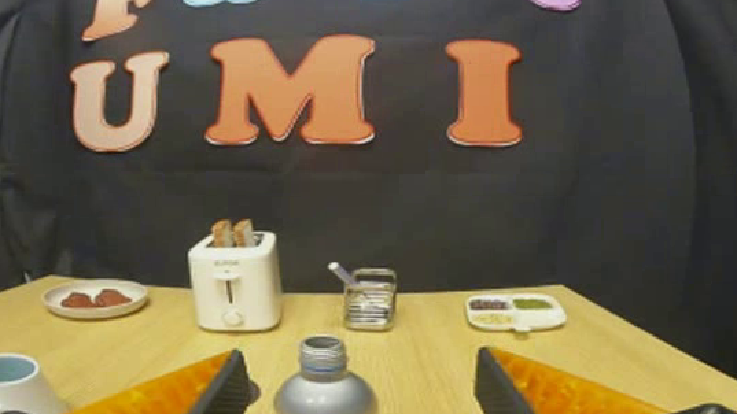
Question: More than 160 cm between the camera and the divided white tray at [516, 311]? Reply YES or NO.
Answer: NO

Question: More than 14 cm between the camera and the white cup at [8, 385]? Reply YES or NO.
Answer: YES

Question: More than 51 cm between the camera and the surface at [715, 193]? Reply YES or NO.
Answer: YES

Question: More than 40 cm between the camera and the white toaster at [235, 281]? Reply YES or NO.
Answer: YES

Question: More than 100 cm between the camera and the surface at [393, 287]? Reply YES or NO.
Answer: NO

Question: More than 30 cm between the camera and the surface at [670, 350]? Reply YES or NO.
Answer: YES

